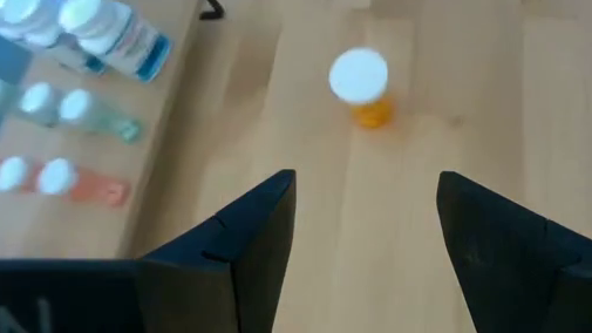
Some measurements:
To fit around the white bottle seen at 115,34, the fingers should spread 5.0 centimeters.
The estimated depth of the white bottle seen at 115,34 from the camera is 32.5 centimeters.
